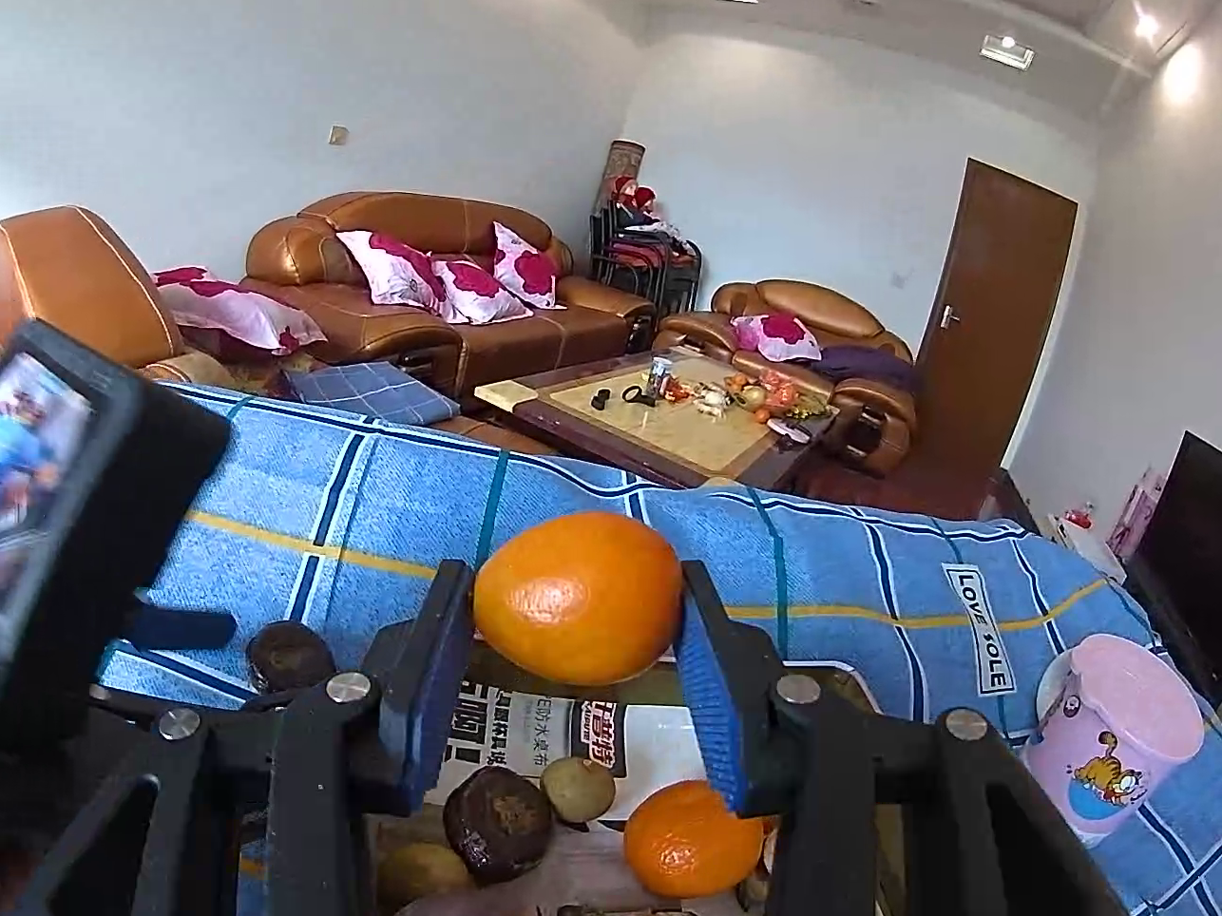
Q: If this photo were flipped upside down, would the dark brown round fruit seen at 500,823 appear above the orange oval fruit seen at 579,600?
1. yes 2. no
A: 1. yes
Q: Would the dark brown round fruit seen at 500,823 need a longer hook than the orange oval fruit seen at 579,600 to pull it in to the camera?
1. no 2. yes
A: 2. yes
